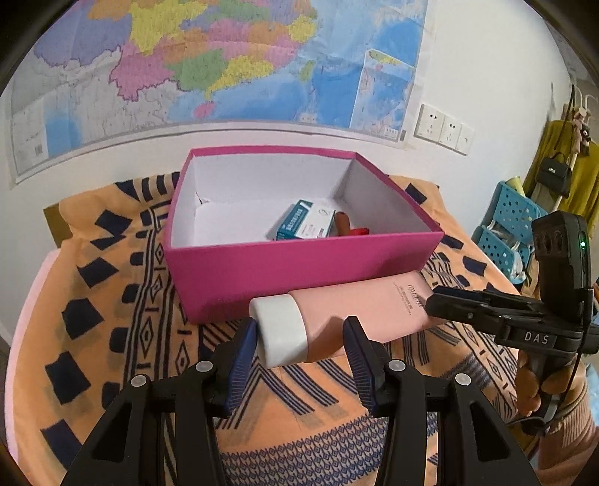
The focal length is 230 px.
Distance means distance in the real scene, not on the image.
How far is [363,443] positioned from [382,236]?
192 millimetres

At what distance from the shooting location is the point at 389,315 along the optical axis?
147 mm

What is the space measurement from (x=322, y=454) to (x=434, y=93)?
0.669m

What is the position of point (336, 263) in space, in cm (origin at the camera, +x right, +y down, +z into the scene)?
(3.3, 0.0, 21.1)

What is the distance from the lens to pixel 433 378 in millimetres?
70

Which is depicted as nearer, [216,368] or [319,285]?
[216,368]

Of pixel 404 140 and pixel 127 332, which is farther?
pixel 404 140

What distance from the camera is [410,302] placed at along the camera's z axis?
16.0 cm

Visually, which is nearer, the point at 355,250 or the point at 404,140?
the point at 355,250

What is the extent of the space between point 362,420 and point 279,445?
0.258ft

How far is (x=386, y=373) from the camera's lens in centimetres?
7.4

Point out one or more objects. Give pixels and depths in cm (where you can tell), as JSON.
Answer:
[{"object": "white cap", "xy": [281, 329], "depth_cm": 11.4}, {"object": "magenta box", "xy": [300, 269], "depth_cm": 20.3}, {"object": "wall", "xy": [249, 138], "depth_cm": 36.0}, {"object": "pink lotion tube", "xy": [359, 310]}]

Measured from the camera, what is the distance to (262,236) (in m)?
0.334

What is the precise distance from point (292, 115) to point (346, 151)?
0.390 feet

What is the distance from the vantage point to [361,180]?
1.264 feet

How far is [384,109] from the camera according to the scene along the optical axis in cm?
37.8

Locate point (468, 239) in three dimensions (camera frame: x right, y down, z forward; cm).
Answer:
(40.4, -5.7, 44.8)

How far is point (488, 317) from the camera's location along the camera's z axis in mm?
118
